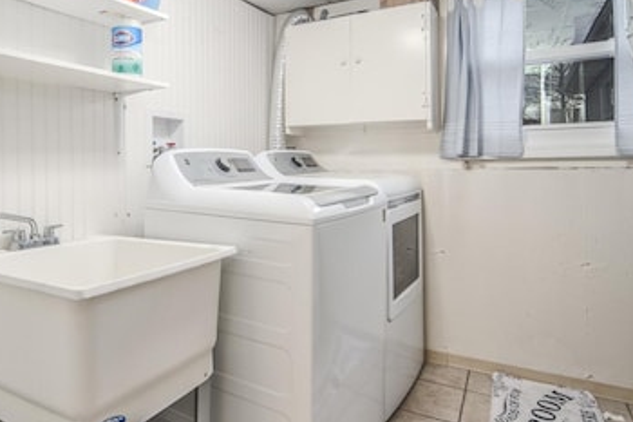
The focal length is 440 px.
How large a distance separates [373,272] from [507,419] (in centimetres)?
112

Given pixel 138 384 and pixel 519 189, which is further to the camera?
pixel 519 189

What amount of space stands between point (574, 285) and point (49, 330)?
2668 mm

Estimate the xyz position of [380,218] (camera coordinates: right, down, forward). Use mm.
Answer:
(258, 16, 2063)

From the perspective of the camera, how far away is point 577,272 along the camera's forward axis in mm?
2760

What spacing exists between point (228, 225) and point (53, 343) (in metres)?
0.71

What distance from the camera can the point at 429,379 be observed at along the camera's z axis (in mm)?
2886

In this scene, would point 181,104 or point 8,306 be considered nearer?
point 8,306

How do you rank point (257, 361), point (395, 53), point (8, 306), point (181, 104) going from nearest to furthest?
point (8, 306), point (257, 361), point (181, 104), point (395, 53)

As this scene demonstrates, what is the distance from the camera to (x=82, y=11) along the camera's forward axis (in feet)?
4.93

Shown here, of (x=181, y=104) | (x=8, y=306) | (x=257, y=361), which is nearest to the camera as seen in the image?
(x=8, y=306)

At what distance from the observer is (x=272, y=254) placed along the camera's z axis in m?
1.51

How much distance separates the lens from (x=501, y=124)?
2.71 meters

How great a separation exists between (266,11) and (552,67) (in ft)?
5.99

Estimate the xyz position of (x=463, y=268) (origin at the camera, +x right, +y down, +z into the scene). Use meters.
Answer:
(0.85, 0.32, 2.96)

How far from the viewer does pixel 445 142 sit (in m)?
2.80

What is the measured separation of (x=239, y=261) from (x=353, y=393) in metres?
0.69

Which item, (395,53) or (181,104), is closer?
(181,104)

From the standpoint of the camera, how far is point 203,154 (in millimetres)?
1899

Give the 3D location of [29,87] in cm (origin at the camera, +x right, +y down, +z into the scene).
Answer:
(-108, -46, 143)

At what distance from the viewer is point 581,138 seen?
272 cm

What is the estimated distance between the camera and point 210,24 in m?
2.43

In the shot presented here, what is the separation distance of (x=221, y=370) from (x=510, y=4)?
2.47 metres
